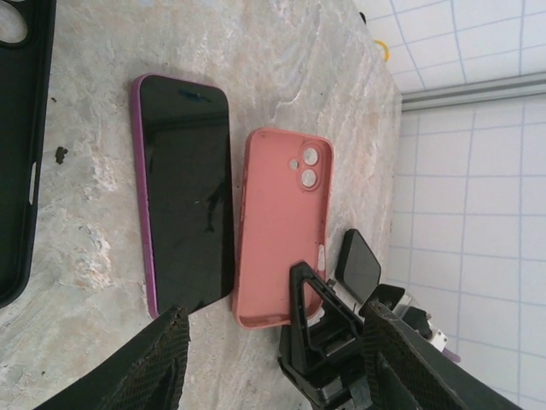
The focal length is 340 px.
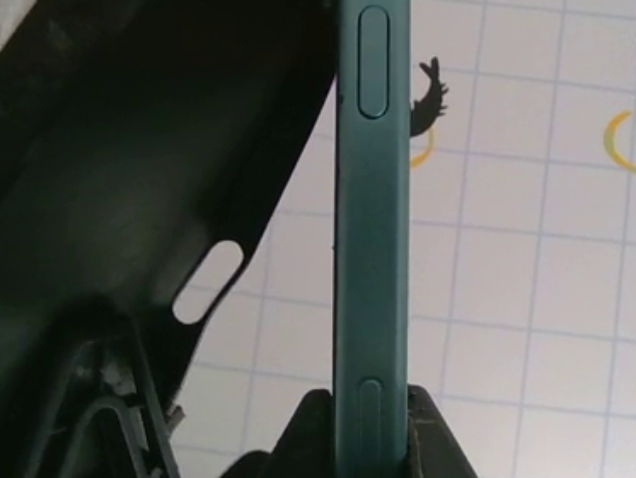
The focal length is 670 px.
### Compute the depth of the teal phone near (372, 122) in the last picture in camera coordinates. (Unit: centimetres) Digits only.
7.3

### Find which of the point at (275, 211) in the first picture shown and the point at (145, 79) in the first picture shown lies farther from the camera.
point at (275, 211) in the first picture shown

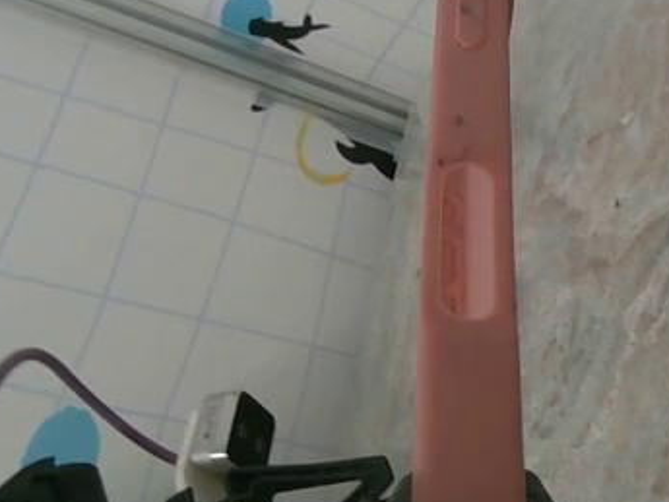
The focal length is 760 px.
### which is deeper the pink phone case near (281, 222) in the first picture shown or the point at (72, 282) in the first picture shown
pink phone case near (281, 222) in the first picture shown

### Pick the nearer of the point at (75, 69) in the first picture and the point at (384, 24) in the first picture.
point at (75, 69) in the first picture

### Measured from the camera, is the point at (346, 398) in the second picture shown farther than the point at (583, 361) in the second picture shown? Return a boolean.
false

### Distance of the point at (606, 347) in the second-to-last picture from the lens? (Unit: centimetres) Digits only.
59.0

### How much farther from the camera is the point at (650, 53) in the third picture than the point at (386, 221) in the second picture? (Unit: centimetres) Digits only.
23.5

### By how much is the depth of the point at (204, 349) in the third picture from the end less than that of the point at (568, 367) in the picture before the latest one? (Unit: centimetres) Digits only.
35.3

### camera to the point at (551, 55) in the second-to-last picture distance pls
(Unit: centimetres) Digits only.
60.0

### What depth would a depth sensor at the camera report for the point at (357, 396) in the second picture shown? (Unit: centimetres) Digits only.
7.8

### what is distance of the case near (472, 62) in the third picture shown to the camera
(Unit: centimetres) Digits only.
10.4

